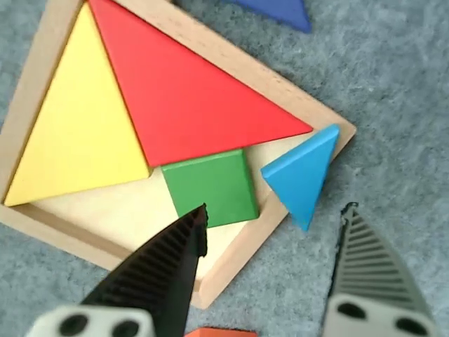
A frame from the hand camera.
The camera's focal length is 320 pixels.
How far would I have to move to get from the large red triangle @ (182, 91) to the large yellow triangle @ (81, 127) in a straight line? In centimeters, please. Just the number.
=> 4.3
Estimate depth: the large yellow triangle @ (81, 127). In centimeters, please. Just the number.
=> 12.5
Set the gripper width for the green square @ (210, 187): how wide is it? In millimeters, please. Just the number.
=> 36
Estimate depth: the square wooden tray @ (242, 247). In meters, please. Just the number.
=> 0.151
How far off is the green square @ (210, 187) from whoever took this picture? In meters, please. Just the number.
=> 0.136
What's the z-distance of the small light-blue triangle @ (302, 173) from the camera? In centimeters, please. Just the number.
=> 12.3
